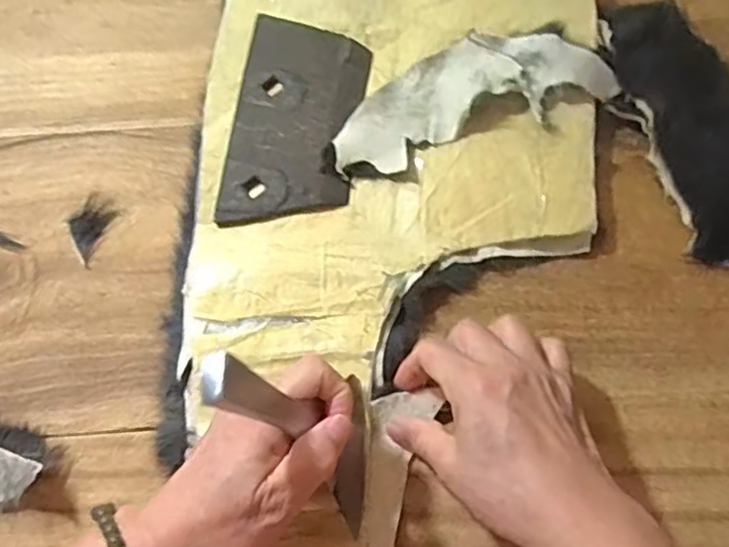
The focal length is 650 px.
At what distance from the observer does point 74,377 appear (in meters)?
0.41

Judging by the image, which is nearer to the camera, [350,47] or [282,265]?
[282,265]

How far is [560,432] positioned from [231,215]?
255 millimetres

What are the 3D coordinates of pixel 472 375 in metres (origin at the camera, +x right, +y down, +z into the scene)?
(0.056, 0.053, 0.339)

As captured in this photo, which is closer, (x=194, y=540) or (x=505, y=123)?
(x=194, y=540)

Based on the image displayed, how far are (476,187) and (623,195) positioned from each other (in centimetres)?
10.3

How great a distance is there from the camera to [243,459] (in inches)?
12.02

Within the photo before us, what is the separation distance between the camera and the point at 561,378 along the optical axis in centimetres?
35.5

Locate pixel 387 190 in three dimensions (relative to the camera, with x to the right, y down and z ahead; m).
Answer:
(0.015, -0.057, 0.454)

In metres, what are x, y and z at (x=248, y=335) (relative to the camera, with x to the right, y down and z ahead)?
(-0.075, 0.040, 0.406)

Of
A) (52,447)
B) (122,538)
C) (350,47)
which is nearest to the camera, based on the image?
(122,538)

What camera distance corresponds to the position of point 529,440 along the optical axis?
0.31 meters

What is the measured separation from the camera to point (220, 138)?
1.533 ft

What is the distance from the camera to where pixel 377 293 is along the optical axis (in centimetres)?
41.3

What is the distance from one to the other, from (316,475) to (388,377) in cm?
10.4

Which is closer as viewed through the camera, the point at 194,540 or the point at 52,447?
the point at 194,540

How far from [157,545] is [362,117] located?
12.12 inches

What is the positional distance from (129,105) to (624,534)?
1.415 feet

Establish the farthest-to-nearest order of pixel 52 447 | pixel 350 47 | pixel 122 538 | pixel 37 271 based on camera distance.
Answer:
pixel 350 47
pixel 37 271
pixel 52 447
pixel 122 538

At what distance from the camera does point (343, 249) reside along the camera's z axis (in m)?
0.43

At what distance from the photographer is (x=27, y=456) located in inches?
14.92

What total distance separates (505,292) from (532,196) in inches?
2.63

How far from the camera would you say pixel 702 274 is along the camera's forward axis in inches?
17.29
